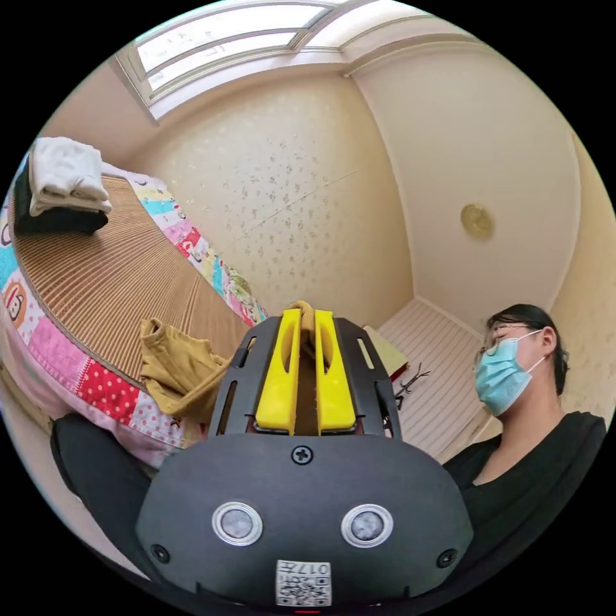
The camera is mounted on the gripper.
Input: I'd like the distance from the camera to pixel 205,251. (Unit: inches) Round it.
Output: 54 inches
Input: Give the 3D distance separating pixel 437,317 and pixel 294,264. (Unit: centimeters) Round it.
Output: 295 centimeters
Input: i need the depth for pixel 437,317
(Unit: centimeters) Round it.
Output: 308 centimeters
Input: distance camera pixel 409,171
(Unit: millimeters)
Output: 1721 millimeters
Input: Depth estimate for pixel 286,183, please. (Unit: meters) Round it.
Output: 1.57 meters
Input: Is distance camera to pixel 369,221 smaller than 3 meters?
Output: yes
